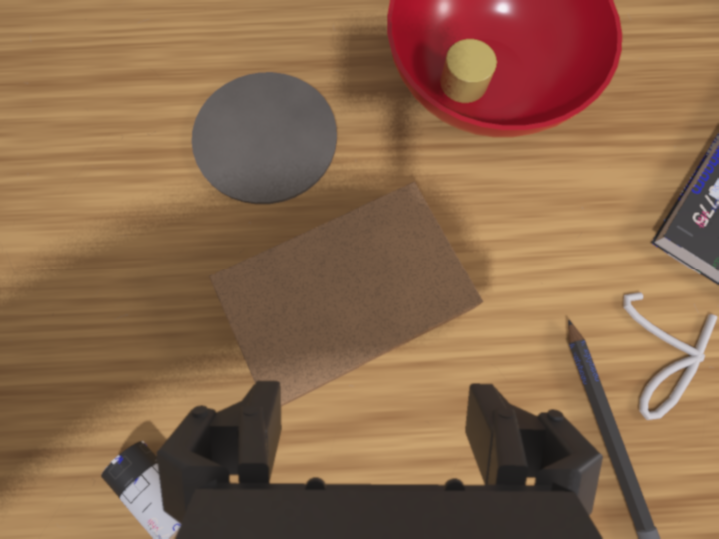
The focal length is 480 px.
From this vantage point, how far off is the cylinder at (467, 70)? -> 12.4 in.
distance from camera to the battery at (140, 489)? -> 9.9 in.
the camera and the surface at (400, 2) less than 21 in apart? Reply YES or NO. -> YES.
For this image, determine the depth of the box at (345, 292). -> 11.0 in.
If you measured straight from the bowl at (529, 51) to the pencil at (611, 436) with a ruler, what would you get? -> 10.3 in.
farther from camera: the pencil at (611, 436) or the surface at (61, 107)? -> The surface at (61, 107).
